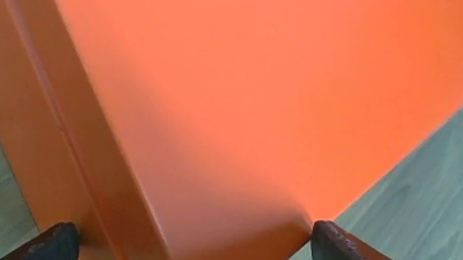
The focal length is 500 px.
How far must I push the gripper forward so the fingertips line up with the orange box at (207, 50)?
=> 30 mm
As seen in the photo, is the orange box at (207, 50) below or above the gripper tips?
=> above
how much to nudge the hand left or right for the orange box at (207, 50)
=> right 4 mm
